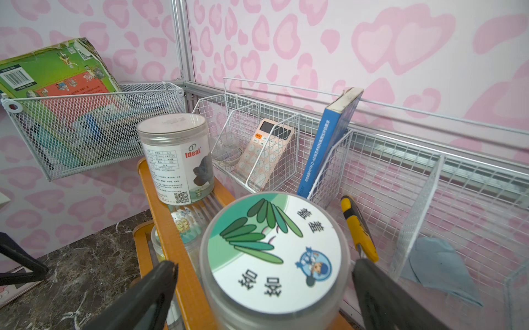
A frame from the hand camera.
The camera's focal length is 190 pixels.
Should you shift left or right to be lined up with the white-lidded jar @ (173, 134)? Left
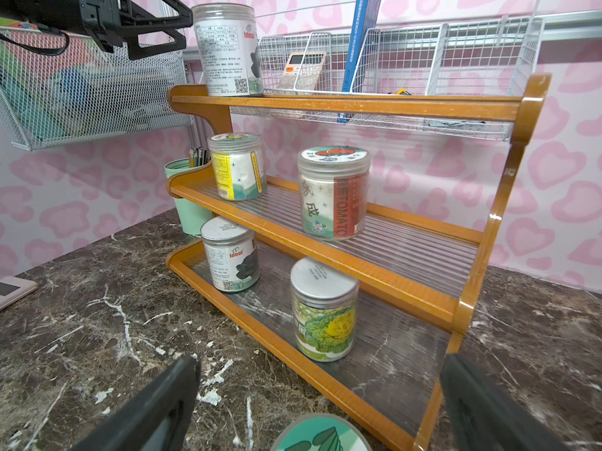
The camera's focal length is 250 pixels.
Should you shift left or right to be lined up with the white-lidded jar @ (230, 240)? Left
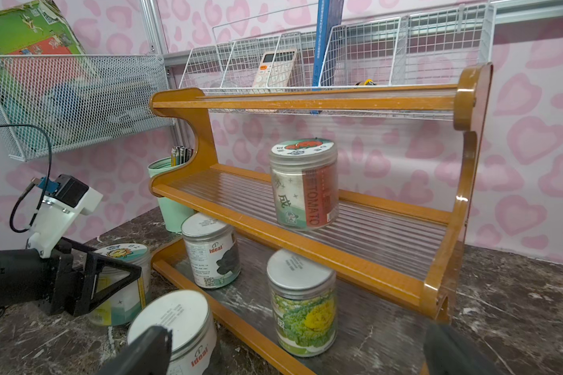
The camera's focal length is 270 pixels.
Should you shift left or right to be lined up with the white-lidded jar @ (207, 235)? Left
